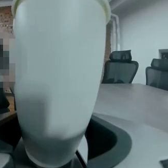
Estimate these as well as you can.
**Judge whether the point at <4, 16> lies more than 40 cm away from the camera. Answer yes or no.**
yes

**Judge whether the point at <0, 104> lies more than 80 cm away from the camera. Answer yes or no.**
no

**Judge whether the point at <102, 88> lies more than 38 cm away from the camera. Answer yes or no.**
yes

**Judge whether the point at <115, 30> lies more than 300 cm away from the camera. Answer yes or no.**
no

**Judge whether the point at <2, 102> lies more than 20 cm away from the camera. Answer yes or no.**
yes

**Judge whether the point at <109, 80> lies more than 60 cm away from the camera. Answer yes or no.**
yes

